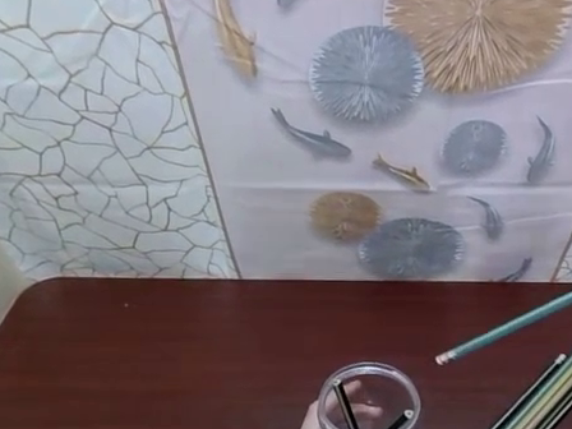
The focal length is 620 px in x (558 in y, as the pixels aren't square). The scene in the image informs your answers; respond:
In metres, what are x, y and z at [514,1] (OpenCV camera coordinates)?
(0.180, -0.187, 0.484)

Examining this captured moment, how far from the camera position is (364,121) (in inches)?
22.90

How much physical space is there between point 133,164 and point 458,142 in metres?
0.328

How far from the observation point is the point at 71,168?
0.676 meters

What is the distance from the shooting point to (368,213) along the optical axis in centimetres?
67.4

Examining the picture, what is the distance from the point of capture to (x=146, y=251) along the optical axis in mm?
764

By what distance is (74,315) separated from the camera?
0.787 m

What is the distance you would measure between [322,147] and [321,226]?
0.396 feet

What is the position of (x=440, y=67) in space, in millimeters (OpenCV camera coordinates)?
(132, -139, 528)

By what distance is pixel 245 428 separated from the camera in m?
0.626

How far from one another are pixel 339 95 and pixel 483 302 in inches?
13.94

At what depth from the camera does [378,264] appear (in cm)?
73.8

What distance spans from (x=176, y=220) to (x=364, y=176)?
0.224 meters

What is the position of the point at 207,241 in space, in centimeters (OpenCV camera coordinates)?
(-9.0, 3.5, 74.2)

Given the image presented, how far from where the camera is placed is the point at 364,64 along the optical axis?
0.539 metres

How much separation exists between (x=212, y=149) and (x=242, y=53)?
5.05 inches

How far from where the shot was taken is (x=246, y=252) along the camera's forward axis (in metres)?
0.769
